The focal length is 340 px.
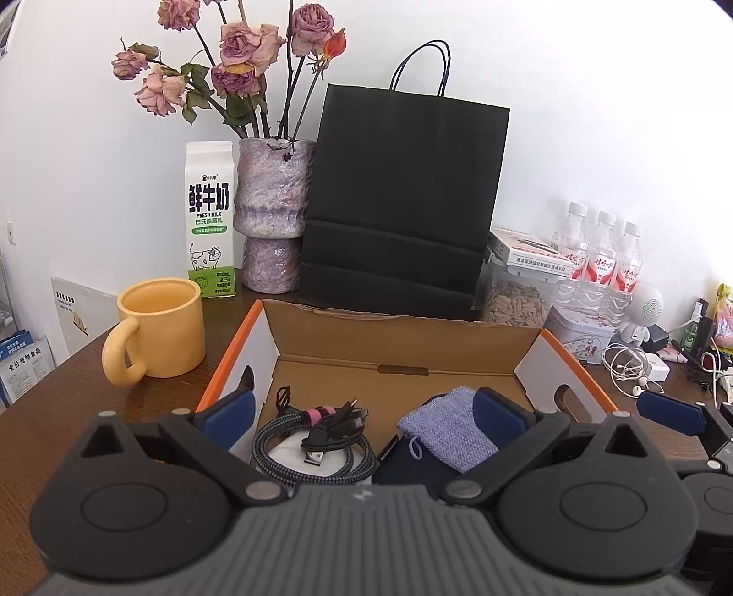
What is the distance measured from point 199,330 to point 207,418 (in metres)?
0.26

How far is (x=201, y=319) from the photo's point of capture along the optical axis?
1.098 feet

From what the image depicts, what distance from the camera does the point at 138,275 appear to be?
0.71 metres

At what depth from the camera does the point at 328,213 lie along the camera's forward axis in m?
0.47

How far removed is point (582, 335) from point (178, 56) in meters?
0.90

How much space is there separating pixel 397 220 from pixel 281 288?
0.693ft

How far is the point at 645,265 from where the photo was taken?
1.603 ft

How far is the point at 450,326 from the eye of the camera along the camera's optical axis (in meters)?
0.36

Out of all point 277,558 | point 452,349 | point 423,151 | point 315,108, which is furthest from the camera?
point 315,108

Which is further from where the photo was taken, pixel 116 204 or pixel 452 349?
pixel 116 204

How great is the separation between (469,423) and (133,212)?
0.80 metres

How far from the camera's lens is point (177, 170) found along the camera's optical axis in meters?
0.59

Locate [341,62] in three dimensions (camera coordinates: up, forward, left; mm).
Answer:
(403, 462, 37)

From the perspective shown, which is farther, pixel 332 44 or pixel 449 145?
pixel 449 145

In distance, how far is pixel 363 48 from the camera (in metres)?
0.45

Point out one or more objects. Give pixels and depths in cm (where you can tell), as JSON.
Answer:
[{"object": "pink tie", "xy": [314, 416]}, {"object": "open cardboard box", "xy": [403, 349], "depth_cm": 37.2}, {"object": "coiled braided cable", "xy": [316, 452]}, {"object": "lavender fabric pouch", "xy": [447, 429], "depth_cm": 24.2}, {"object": "yellow mug", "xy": [158, 330], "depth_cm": 28.4}]

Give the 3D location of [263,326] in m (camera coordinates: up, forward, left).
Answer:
(-0.020, 0.333, 0.101)

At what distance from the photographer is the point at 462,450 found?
0.722 ft
